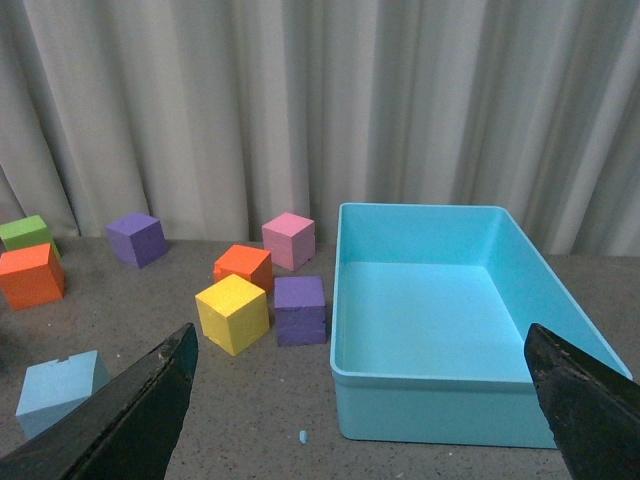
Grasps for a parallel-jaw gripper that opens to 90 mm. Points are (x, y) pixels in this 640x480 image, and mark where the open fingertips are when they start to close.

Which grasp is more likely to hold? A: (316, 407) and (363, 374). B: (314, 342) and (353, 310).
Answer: A

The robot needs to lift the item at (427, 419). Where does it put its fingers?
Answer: [[303, 365], [362, 335]]

